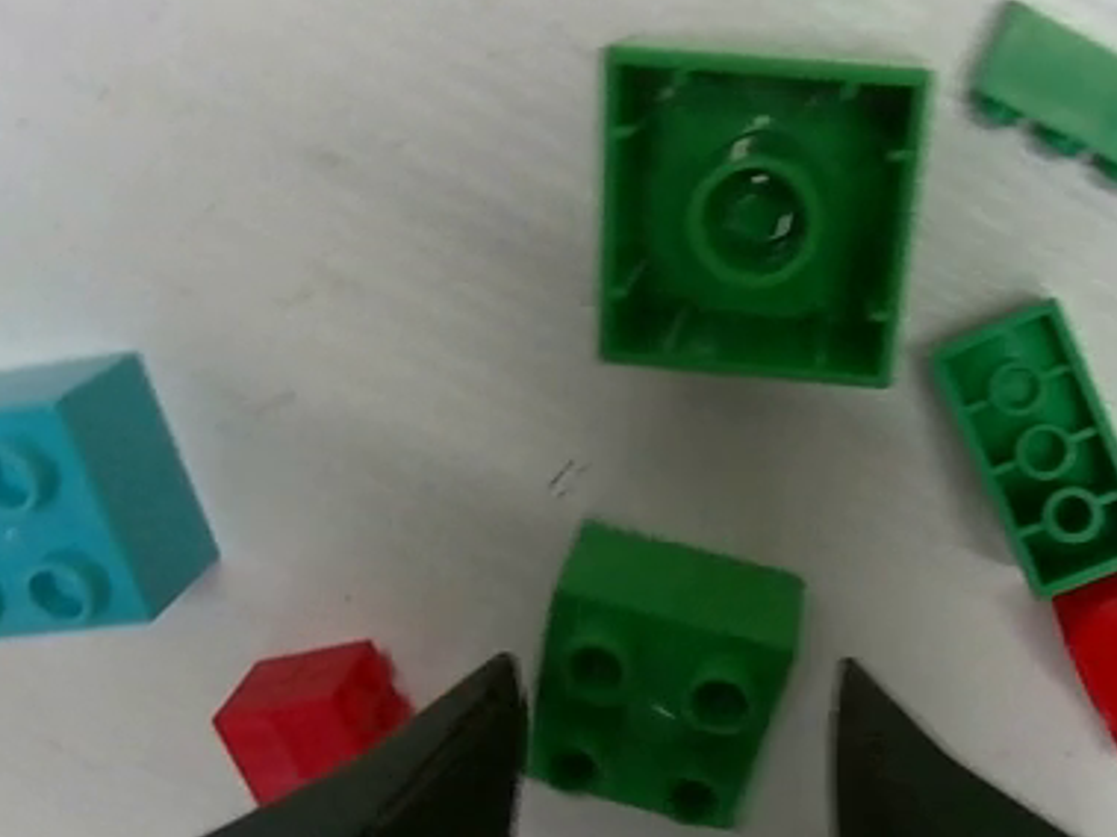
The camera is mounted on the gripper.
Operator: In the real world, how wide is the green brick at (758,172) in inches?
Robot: 1.2
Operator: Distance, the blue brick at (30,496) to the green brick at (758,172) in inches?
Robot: 3.8
